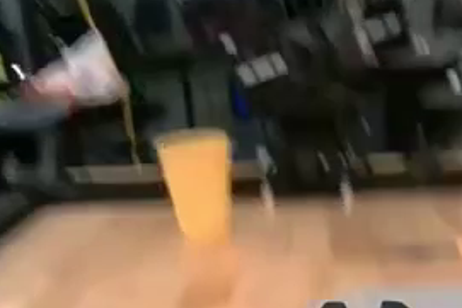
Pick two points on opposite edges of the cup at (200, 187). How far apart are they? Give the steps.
Actual size ≈ 7.0 cm
Edge pixels: (167, 187), (229, 187)
Size in the image = 229 − 167 = 62 px
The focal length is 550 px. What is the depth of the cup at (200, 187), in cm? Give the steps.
Depth = focal length × actual size / size in the image = 550 × 7.0 / 62 = 62.1 cm
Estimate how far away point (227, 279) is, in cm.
55.9
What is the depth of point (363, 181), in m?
0.80
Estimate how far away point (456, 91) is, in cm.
119.8
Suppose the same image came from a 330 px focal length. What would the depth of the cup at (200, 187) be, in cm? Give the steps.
Depth = focal length × actual size / size in the image = 330 × 7.0 / 62 = 37.3 cm
